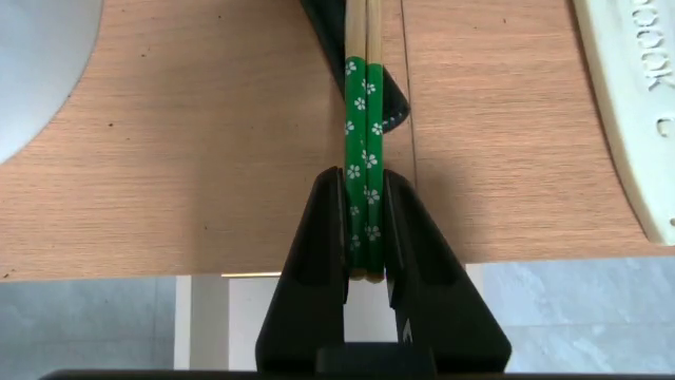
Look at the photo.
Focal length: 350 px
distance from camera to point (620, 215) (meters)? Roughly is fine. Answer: Roughly 0.14 m.
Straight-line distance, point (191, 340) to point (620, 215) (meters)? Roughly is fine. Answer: roughly 0.43 m
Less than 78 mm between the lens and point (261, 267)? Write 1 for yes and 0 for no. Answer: 0
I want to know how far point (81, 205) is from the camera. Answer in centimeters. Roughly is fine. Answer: Approximately 14 cm.
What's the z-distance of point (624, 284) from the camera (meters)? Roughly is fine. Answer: About 0.87 m from the camera.
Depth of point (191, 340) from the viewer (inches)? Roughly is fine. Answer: Around 16 in.
